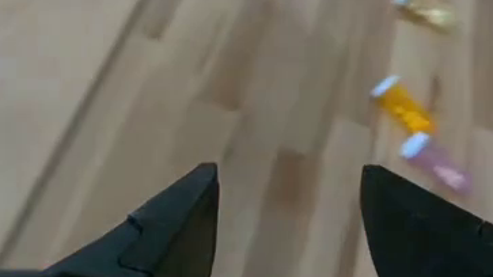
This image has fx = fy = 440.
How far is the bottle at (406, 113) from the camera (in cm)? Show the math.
Actual size: about 6.0 cm
Edges: (381, 81), (421, 131)
Apparent size = sqrt((421 - 381)^2 + (131 - 81)^2) = 64 px
Distance from the camera = focal length * actual size / apparent size = 440 * 6.0 / 64 = 41.2 cm
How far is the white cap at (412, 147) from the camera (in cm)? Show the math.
Actual size: about 2.9 cm
Edges: (403, 157), (426, 134)
Apparent size = sqrt((426 - 403)^2 + (157 - 134)^2) = 33 px
Distance from the camera = focal length * actual size / apparent size = 440 * 2.9 / 33 = 38.7 cm
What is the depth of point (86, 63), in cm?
22.9
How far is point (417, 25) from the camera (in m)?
0.49
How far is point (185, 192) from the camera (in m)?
0.09
